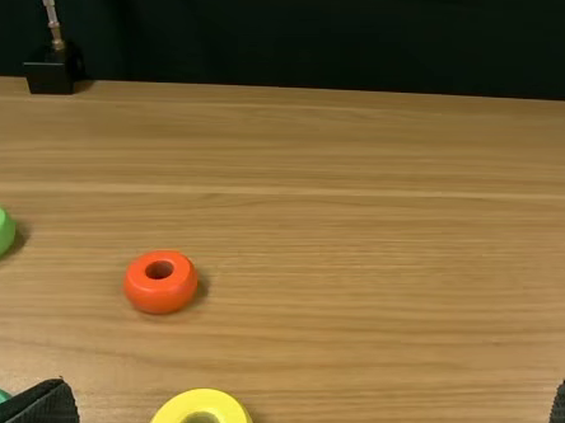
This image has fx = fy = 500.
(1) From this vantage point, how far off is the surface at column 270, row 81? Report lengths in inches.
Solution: Estimated at 28.6 in.
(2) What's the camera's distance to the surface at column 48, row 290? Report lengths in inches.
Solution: 12.4 in.
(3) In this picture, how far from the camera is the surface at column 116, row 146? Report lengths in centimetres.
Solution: It's roughly 46.8 cm from the lens.
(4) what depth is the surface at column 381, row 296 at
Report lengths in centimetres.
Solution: It's 31.8 cm away.
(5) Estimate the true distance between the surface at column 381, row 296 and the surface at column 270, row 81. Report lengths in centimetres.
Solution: Roughly 48.2 cm.
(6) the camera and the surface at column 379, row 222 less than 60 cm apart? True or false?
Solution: true
